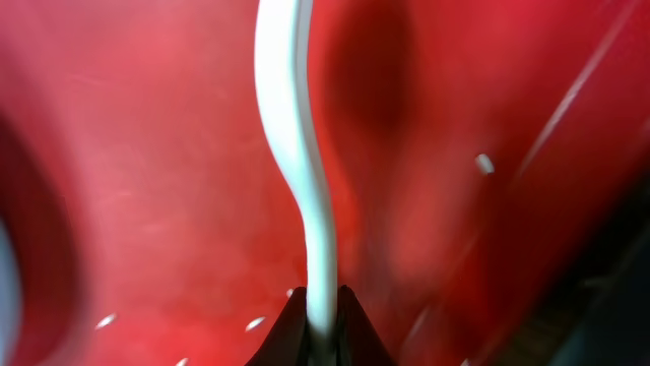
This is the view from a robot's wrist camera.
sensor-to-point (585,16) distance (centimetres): 8.4
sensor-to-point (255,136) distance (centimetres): 9.6
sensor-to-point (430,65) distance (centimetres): 8.9
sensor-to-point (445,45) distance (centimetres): 8.7
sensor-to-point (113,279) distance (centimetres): 11.3
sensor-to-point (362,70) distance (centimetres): 9.0
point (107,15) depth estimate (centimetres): 8.9
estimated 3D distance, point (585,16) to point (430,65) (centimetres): 4.0
